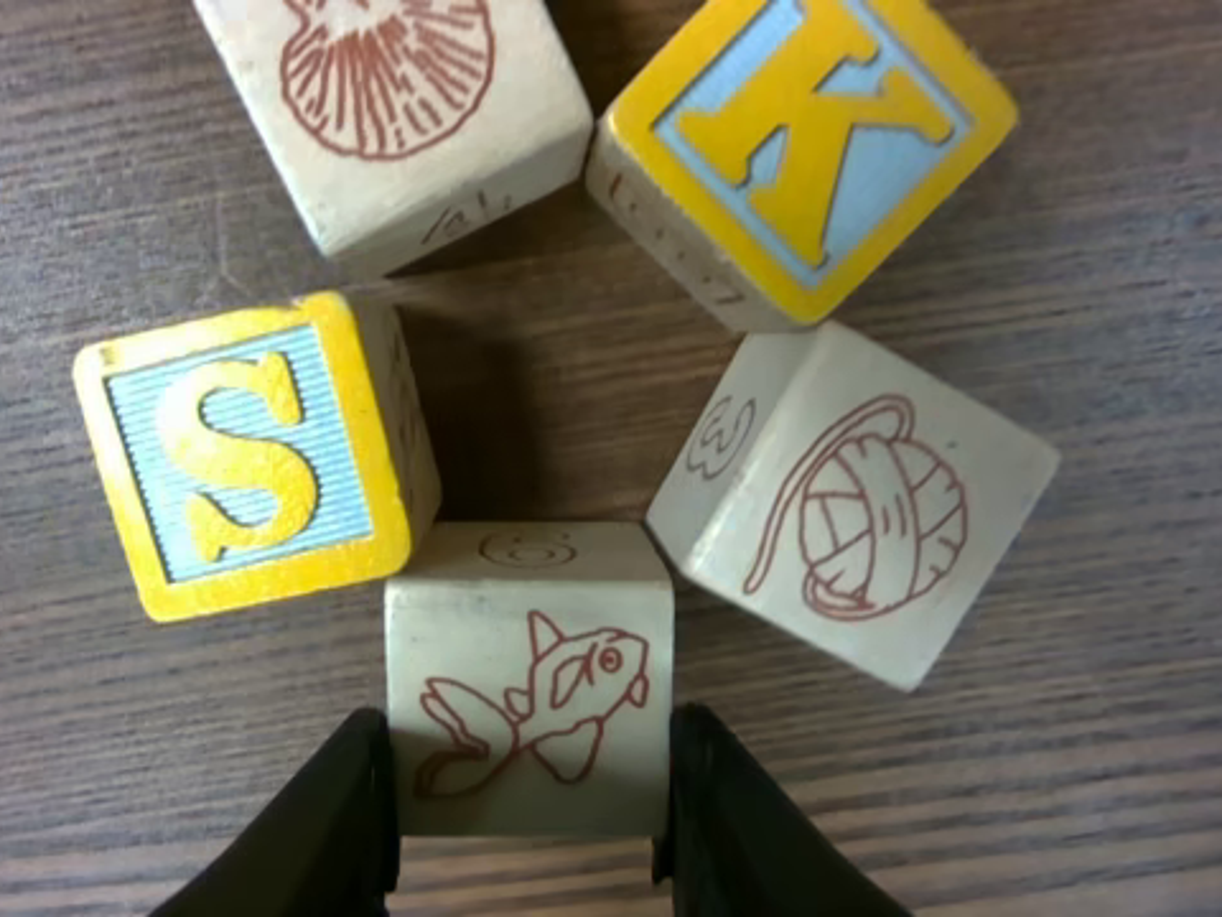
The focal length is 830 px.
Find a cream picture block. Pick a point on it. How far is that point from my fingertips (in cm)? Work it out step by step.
Where the fingertips would meet: pixel (526, 753), depth: about 9.5 cm
Cream picture block: pixel (846, 497), depth: about 8.5 cm
Forward = object depth - fingertip depth = 8.5 - 9.5 = -1.0 cm
Right of the fingertips: about 3.3 cm
Down from the fingertips: about -3.0 cm
Distance = sqrt(forward^2 + right^2 + down^2) = sqrt((-1.0)^2 + 3.3^2 + (-3.0)^2) = 4.6 cm
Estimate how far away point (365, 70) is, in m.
0.079
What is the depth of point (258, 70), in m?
0.079
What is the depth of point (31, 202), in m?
0.110
